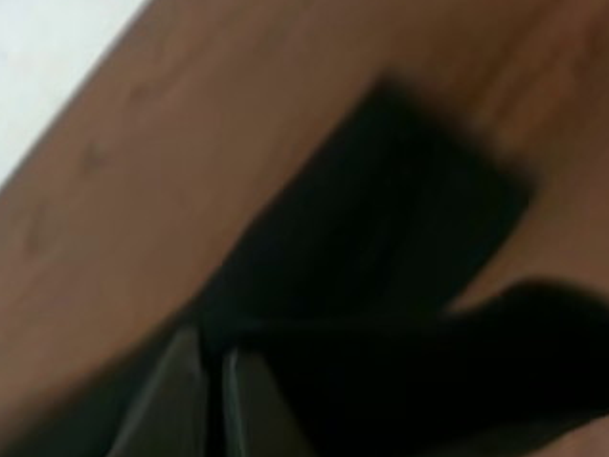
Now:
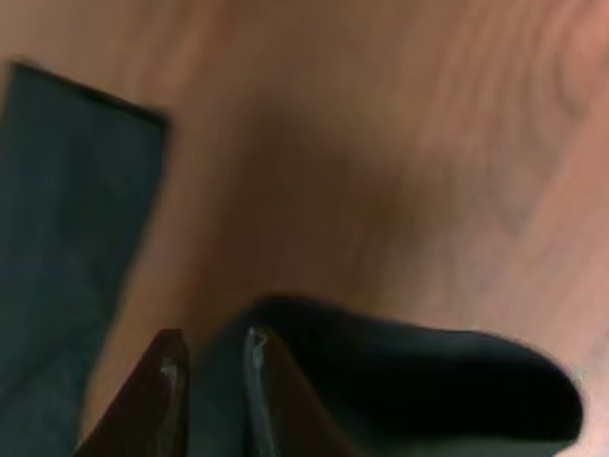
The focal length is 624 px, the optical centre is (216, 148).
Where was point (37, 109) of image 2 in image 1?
[328, 163]
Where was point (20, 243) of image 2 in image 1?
[279, 276]
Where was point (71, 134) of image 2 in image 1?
[356, 194]
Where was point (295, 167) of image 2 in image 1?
[589, 293]
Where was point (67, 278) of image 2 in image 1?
[317, 322]
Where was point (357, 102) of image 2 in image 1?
out of view
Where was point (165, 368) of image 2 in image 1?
on the gripper
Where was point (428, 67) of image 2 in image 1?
out of view
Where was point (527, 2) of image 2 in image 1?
out of view
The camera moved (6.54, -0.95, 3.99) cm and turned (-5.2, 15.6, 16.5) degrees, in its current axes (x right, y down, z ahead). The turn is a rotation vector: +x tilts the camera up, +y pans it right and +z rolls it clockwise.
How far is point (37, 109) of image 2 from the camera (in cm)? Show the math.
Same point in image 1: (328, 163)
Lens distortion: small
With the camera's turn undone = (328, 163) rotated by (5.2, -15.6, -16.5) degrees = (151, 99)
Shift in x = 151 − 37 = 114 px
Pixels from centre = 151 − 216 = -65 px
Depth = (focal length × move right − pixels from centre × move ahead) ÷ shift = (624 × 6.54 − (-65) × 3.99) ÷ 114 = (4080.96 − (-259.35)) ÷ 114 = 4340.31 ÷ 114 = 38.1 cm
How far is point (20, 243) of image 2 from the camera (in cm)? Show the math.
Same point in image 1: (279, 276)
Lens distortion: small
With the camera's turn undone = (279, 276) rotated by (5.2, -15.6, -16.5) degrees = (136, 220)
Shift in x = 136 − 20 = 116 px
Pixels from centre = 136 − 216 = -80 px
Depth = (focal length × move right − pixels from centre × move ahead) ÷ shift = (624 × 6.54 − (-80) × 3.99) ÷ 116 = (4080.96 − (-319.2)) ÷ 116 = 4400.16 ÷ 116 = 37.9 cm
